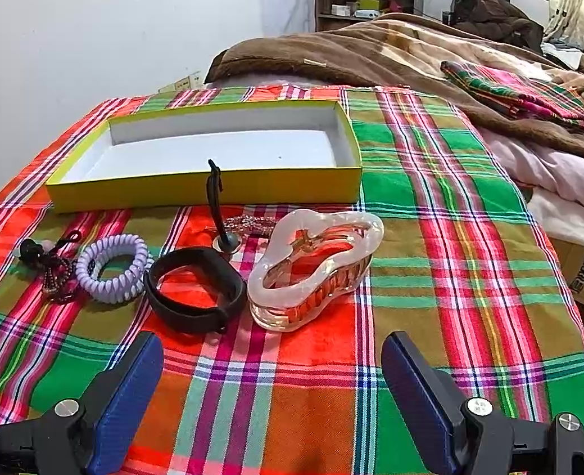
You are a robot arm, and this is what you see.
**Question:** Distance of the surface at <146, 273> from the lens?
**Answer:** 20.0 cm

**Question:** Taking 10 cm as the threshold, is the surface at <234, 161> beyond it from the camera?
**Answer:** yes

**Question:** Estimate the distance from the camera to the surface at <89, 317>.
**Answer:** 19.2 cm

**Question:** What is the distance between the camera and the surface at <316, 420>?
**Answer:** 14.7 cm

